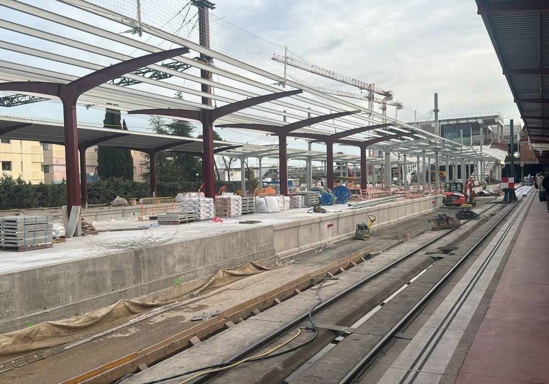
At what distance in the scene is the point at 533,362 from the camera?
5.70 meters

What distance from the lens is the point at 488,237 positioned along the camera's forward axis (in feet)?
69.4

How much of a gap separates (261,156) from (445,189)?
683 inches

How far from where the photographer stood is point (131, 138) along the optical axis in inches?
1259

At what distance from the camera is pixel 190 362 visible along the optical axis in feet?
23.2

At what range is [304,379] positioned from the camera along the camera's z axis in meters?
6.38

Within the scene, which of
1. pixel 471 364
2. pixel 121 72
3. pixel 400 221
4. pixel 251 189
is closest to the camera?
pixel 471 364

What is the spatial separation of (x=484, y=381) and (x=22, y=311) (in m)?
7.70

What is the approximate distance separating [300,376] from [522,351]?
2.97 metres

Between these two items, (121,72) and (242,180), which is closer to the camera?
(121,72)

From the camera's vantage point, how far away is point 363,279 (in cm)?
1259

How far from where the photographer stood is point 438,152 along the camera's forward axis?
59.0m

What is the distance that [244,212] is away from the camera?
77.6 ft

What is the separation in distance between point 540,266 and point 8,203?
1400 inches

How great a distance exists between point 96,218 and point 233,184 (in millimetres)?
33305

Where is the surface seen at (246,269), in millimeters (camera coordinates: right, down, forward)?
(-897, 2486, 14656)

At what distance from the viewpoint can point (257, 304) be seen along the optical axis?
1024 cm

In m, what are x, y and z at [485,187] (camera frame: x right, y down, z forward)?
(29.46, -0.61, 64.31)

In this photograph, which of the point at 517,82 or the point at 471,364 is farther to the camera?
the point at 517,82

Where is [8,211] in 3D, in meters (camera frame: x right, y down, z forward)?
(-17.81, 1.30, 30.73)

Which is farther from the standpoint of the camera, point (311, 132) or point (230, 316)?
point (311, 132)

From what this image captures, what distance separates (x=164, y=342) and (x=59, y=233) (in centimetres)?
749

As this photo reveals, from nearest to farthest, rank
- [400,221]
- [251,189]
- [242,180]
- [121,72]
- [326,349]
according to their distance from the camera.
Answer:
[326,349]
[121,72]
[400,221]
[242,180]
[251,189]
